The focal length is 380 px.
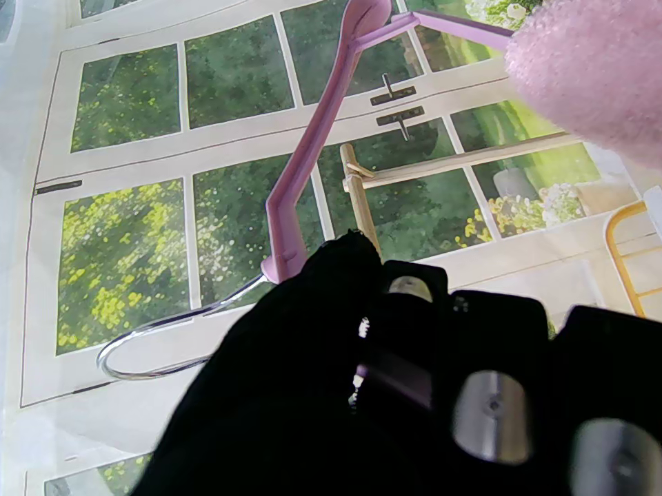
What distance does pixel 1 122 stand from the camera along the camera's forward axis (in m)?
0.635

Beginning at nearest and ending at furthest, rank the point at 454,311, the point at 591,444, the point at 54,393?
the point at 591,444 < the point at 454,311 < the point at 54,393

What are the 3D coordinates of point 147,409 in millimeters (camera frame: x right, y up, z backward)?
(-211, -186, -447)

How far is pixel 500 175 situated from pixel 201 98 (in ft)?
1.603

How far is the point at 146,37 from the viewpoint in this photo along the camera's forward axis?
69.8 cm

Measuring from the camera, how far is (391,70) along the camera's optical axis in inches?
24.11

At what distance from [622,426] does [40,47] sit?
0.950 meters

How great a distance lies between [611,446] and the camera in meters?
0.062

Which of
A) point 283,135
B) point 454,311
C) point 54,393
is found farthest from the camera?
point 283,135

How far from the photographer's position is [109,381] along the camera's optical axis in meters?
0.462

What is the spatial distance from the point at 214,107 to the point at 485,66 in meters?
0.447

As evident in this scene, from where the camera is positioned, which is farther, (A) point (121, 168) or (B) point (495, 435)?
(A) point (121, 168)

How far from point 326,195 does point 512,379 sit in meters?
0.472

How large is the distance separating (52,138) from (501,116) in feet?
2.303

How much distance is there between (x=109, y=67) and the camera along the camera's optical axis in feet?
2.223

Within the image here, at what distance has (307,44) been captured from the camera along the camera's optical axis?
2.114 feet

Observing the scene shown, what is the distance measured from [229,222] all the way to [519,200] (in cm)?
40.9

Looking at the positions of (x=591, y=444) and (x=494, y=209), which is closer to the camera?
(x=591, y=444)

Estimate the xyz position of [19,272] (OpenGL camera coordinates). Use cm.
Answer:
(-40.9, -3.2, -52.2)

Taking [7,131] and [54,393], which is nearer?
[54,393]

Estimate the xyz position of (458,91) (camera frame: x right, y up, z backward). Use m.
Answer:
(0.204, 0.250, -0.589)

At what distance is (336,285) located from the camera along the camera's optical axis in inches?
4.43

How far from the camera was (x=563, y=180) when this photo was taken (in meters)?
0.526
